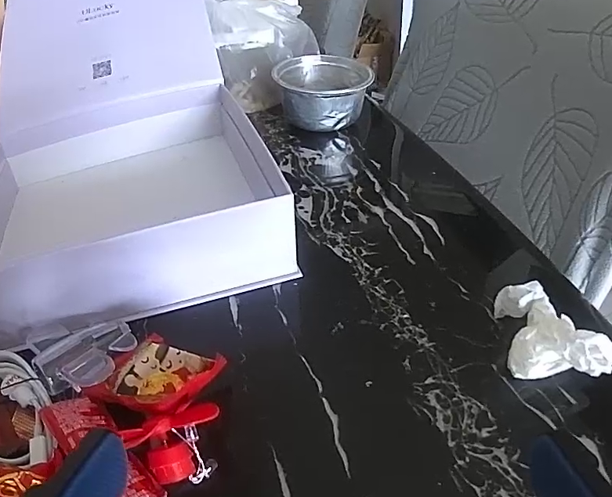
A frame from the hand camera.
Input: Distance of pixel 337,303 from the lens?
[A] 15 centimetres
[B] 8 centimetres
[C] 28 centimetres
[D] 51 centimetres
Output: C
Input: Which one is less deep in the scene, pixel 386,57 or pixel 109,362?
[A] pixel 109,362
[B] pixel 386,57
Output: A
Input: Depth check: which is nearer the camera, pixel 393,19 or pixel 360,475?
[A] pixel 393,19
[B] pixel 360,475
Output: B
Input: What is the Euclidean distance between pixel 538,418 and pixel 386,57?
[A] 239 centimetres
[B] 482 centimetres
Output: A
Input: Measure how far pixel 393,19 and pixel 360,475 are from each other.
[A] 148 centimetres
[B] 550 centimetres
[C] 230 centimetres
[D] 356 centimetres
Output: C
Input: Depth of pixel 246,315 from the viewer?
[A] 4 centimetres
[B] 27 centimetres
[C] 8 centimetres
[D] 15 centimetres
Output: B
